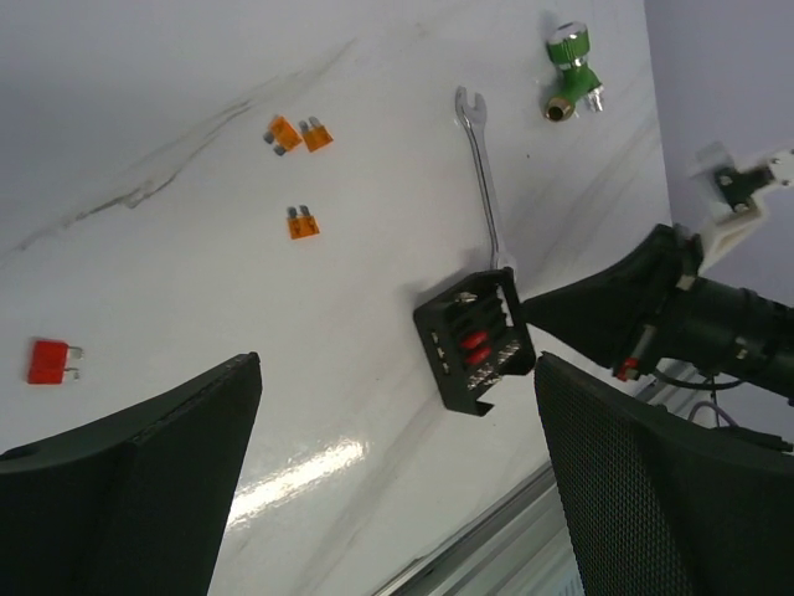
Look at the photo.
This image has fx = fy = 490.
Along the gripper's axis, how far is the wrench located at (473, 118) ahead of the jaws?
The wrench located at (473, 118): 30.1 centimetres.
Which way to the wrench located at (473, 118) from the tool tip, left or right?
Right, as far as I can tell.
